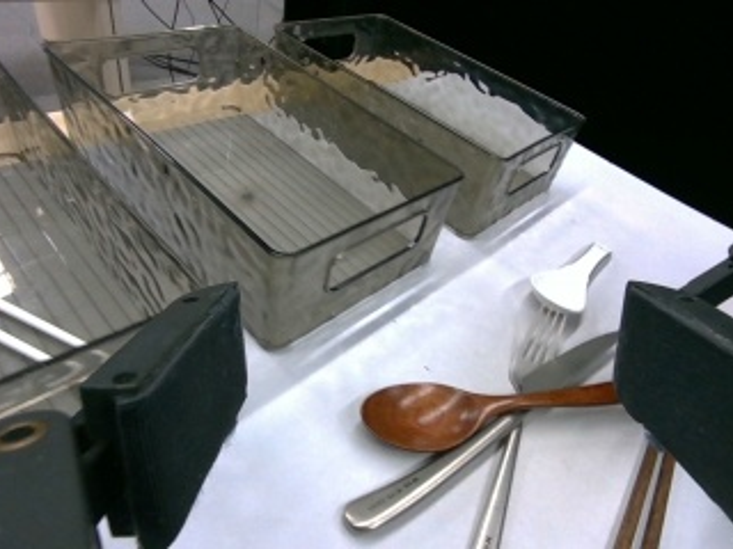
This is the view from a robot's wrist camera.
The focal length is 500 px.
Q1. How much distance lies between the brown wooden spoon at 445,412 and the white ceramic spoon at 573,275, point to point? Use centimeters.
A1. 17.8

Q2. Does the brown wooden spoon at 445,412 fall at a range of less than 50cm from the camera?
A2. yes

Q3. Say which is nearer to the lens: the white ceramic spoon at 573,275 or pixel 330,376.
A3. pixel 330,376

